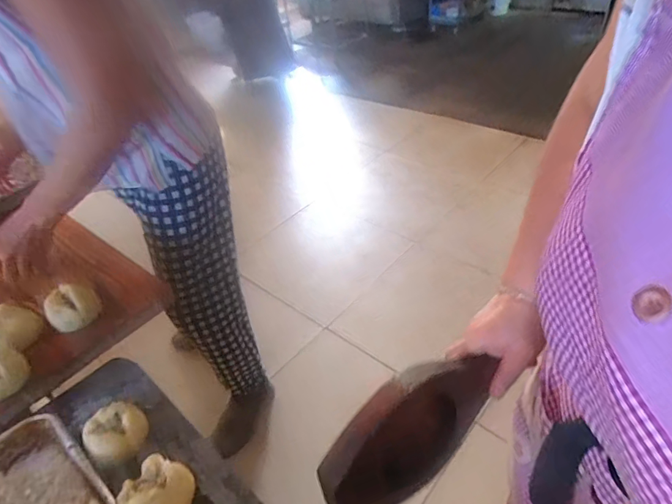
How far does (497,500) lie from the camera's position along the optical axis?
1157 millimetres

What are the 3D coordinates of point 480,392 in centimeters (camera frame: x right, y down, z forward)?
(15.7, 15.2, 49.0)

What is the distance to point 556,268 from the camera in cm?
28.1

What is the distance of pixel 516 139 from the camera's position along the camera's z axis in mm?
2661

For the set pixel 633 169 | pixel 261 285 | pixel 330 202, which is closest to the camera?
pixel 633 169

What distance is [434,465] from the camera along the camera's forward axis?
466mm

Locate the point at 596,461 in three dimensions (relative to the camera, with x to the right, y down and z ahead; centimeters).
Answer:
(18.9, 15.2, 32.7)

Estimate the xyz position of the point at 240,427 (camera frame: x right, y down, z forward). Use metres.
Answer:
(-0.291, 0.534, 1.372)

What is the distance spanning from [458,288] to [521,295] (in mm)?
1339

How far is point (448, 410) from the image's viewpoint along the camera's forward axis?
0.46 meters

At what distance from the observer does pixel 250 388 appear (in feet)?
4.49

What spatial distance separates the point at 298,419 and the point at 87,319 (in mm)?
937

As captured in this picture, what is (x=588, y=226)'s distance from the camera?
0.836ft

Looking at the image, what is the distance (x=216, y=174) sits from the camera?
1.04 meters

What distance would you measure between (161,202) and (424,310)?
3.741 feet

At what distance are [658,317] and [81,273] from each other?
2.999ft

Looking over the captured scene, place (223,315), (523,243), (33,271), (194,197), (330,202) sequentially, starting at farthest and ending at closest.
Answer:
(330,202) > (223,315) > (194,197) > (33,271) > (523,243)

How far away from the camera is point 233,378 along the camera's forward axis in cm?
129.9

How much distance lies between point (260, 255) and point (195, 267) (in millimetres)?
933

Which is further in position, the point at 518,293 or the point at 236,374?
the point at 236,374

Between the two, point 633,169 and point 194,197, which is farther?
point 194,197

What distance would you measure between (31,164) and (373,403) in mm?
1148

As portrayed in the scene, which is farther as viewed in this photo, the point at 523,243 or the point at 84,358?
the point at 84,358
